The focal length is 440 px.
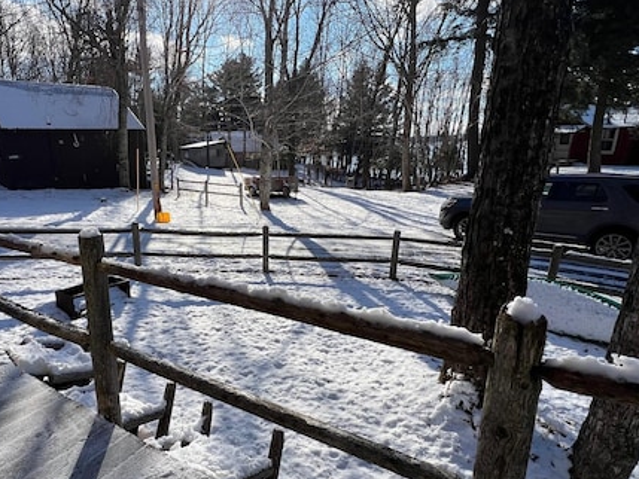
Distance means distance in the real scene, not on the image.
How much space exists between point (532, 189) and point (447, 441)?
238cm

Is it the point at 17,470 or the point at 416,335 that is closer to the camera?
the point at 416,335

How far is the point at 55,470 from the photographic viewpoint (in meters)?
2.01

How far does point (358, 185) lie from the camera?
38.3 m

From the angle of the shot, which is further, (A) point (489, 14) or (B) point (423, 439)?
(A) point (489, 14)

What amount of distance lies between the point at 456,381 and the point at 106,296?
12.3ft

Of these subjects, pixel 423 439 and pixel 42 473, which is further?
pixel 423 439

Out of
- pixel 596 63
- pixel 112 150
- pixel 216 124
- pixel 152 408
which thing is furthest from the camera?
pixel 216 124

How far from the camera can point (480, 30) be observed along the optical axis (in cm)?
2161

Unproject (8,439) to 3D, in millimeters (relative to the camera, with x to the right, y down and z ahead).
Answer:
(-1735, 1118, 2192)

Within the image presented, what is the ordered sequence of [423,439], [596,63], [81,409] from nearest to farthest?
[81,409] < [423,439] < [596,63]

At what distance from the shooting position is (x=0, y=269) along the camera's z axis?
7.60m

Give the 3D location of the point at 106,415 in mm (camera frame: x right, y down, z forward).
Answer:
(-1296, 1073, 2478)

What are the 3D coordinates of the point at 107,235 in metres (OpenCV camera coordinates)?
(-5.80, -0.10, 11.36)

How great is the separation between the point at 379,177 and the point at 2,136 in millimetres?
30226

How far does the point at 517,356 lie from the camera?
1.42 metres

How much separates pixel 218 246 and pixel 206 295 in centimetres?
954

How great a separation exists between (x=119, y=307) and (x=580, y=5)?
678 inches

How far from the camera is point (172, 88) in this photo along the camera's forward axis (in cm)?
2006

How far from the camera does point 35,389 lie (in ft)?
8.92

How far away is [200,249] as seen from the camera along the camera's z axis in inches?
421

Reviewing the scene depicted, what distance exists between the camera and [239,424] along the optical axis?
398 cm

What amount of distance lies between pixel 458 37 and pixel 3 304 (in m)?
24.5
